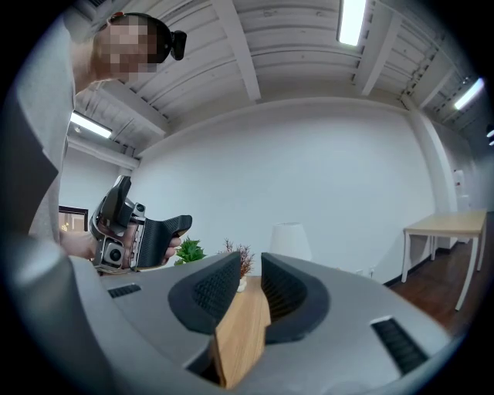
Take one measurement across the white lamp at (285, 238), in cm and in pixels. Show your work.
Real size ≈ 16.9 cm
Edges: (271, 236), (308, 242)
Apparent size = √((308 − 271)² + (242 − 236)²) = 37 px
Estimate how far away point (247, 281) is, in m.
0.645
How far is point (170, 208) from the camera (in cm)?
167.3
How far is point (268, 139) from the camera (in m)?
1.343
